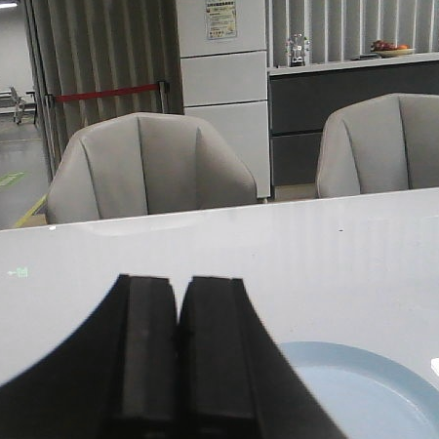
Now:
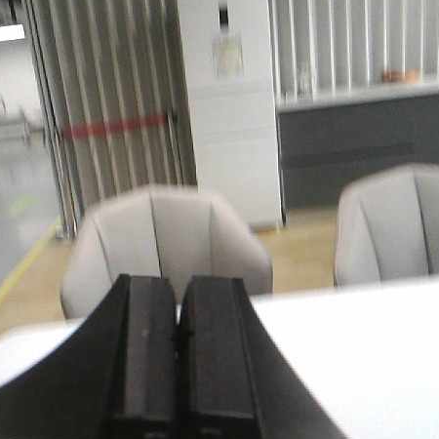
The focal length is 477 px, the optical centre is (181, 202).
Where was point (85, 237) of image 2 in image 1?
[70, 152]
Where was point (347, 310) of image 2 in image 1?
[327, 208]
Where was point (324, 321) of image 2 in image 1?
[304, 215]
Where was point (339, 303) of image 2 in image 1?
[320, 204]
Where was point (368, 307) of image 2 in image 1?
[347, 205]
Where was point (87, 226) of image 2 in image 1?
[73, 142]
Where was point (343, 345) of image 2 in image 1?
[321, 230]
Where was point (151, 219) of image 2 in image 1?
[138, 142]
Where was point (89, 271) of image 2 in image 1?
[74, 187]
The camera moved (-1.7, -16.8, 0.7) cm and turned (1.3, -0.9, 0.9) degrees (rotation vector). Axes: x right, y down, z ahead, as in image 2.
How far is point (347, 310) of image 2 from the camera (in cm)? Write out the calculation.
Same point in image 1: (327, 208)
Lens distortion: small
Without the rotation = (327, 208) rotated by (-1.3, 0.9, -0.9) degrees = (335, 217)
Parallax in y = 217 - 310 = -93 px
Pixels from centre = 217 - 202 = 15 px
Depth = (focal length · move down - pixels from centre · move ahead) / parallax = (477 · (-16.8) - 15 · 0.7) / (-93) = (-8013.6 - 10.5) / (-93) = -8024.1 / (-93) = 86.3 cm
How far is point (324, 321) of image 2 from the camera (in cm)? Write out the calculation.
Same point in image 1: (304, 215)
Lens distortion: small
Without the rotation = (304, 215) rotated by (-1.3, 0.9, -0.9) degrees = (312, 224)
Parallax in y = 224 - 321 = -97 px
Pixels from centre = 224 - 202 = 22 px
Depth = (focal length · move down - pixels from centre · move ahead) / parallax = (477 · (-16.8) - 22 · 0.7) / (-97) = (-8013.6 - 15.4) / (-97) = -8029 / (-97) = 82.8 cm
